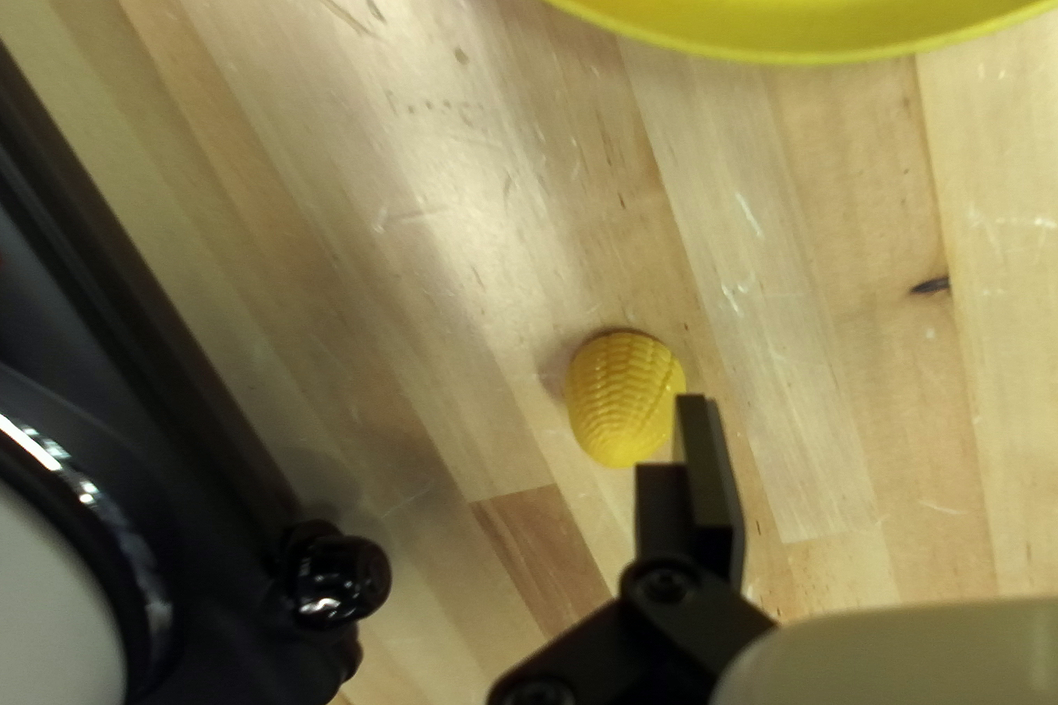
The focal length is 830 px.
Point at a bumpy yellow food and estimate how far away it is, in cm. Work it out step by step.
Location: (620, 396)
Edge pixels: (600, 463), (640, 332)
Span in the image = √((640 - 600)² + (463 - 332)²) = 137 px
True span ≈ 4.3 cm
Depth = focal length × true span / span in the image = 830 × 4.3 / 137 = 26.1 cm
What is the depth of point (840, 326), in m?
0.253
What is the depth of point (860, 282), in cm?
24.4
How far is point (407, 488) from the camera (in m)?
0.305
